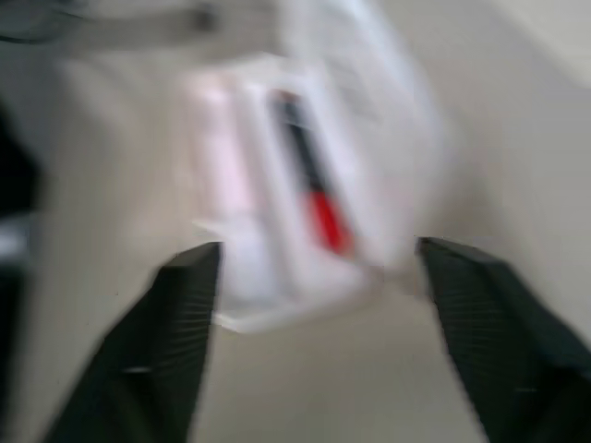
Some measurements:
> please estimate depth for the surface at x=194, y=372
7.4 cm.
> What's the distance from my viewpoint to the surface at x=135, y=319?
6.6 cm.
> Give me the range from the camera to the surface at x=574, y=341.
6.1 cm.
